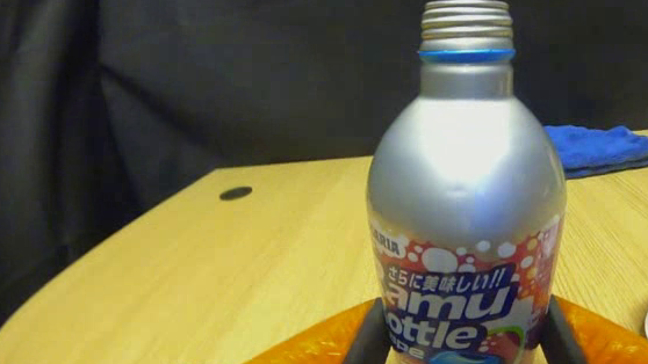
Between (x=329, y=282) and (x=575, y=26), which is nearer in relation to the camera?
(x=329, y=282)

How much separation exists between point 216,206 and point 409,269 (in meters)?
0.452

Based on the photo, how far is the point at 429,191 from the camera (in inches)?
3.20

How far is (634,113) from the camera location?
413mm

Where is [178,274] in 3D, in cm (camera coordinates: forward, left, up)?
(34.4, 15.2, -10.2)

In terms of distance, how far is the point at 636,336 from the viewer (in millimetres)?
76

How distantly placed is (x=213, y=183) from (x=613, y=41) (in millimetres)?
680

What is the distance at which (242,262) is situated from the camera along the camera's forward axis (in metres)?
0.347

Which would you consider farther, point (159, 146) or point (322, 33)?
point (159, 146)

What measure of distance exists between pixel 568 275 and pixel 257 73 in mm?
536

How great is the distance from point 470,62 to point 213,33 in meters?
0.604

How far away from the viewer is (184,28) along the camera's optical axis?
0.591 m

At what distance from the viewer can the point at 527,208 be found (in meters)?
0.075

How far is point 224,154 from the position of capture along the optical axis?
676mm

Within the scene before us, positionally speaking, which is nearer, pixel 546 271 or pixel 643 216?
pixel 546 271

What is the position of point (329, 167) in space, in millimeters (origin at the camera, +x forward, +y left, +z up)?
(577, -8, 25)

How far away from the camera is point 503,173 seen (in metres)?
0.075

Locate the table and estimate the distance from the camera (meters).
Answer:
(202,274), 0.337 meters

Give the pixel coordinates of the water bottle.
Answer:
(466, 227)
